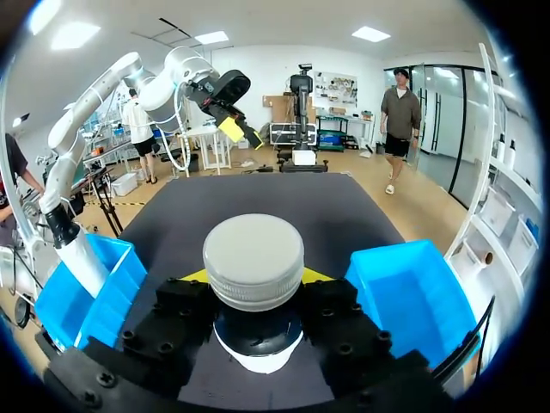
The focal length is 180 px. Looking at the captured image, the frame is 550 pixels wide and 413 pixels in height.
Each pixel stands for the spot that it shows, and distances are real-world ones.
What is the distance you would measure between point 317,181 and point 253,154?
3015mm

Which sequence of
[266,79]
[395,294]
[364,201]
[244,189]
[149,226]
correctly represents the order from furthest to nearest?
[266,79] → [244,189] → [364,201] → [149,226] → [395,294]

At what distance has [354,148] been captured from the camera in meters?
3.777

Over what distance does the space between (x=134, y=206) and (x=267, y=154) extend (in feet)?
8.151

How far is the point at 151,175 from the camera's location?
2404 mm

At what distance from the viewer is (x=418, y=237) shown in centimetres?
133.3

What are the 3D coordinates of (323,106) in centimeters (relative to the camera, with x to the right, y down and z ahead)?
(139.1, -228.0, 377.0)

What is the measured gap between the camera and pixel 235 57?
3180 millimetres

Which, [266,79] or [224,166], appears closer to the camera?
[224,166]

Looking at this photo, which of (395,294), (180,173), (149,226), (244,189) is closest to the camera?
(395,294)

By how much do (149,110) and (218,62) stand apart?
4236 mm

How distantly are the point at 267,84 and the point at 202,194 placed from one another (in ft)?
13.191

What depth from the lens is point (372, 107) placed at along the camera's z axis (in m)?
3.649

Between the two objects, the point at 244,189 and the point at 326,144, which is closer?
the point at 244,189

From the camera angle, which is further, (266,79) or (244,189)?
(266,79)

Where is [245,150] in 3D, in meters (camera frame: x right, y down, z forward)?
(-0.419, -1.079, 3.704)

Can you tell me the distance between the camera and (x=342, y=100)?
143.79 inches

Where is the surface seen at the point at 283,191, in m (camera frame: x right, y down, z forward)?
(0.051, -0.029, 0.519)

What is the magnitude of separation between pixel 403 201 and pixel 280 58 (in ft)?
12.562

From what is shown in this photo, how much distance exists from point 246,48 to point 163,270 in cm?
461.9

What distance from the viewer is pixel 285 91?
11.883ft

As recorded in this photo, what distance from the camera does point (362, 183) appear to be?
2.319m

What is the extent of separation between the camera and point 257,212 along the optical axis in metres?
0.447
